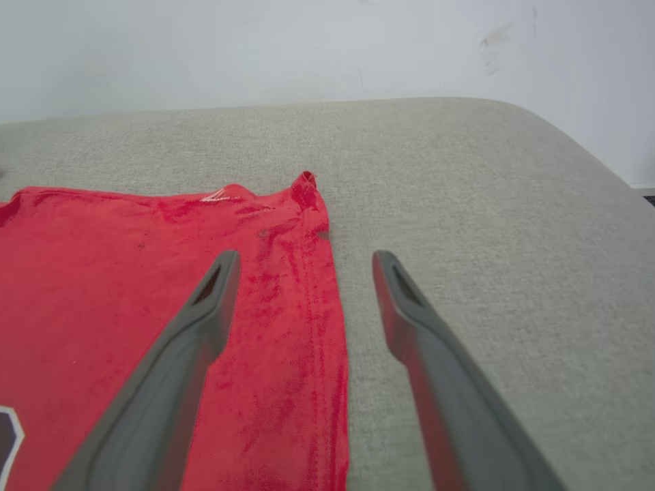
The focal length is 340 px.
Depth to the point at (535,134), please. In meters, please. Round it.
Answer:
0.34m.
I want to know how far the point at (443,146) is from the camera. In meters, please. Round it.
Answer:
0.31m.
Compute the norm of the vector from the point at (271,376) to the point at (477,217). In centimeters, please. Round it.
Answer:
17cm.
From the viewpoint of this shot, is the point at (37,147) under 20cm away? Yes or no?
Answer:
No.
